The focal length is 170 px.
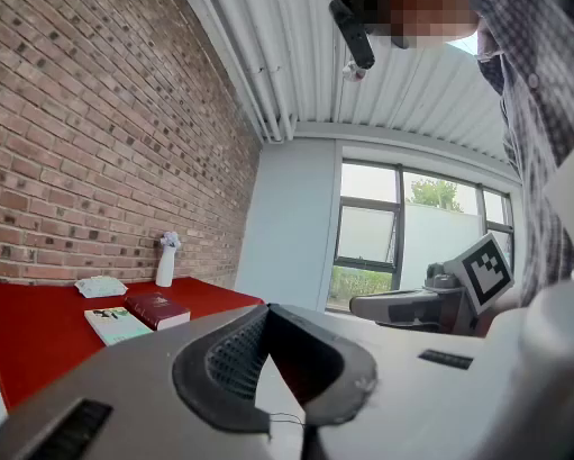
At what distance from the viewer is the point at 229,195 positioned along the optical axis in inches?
63.87

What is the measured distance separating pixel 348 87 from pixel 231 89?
129.6 cm

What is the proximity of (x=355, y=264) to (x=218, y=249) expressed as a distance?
5.911ft

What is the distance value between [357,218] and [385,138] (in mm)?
1171

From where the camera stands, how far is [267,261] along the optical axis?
206.5 cm

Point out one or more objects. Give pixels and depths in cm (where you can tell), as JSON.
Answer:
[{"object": "pale book", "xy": [117, 324]}, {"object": "dark red book", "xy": [158, 310], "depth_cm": 45.1}, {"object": "white vase", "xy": [166, 261], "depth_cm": 81.6}]

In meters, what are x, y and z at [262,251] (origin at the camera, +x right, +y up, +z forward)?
(-0.306, -0.270, 2.091)

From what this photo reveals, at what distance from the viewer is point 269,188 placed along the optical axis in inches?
86.66

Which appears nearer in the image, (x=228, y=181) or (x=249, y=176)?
(x=228, y=181)

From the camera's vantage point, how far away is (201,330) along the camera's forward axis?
0.066 metres

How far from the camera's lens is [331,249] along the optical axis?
2.010 meters

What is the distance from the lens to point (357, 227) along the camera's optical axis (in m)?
2.347

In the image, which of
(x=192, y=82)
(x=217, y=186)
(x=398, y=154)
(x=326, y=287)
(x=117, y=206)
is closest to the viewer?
(x=117, y=206)

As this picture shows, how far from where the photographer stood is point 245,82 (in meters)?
1.220

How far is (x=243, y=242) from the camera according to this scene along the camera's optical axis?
2.134m

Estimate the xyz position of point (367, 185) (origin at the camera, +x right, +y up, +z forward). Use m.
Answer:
(1.213, 0.656, 2.387)

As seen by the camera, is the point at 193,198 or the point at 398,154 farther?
the point at 398,154

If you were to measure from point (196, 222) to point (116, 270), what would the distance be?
668 millimetres
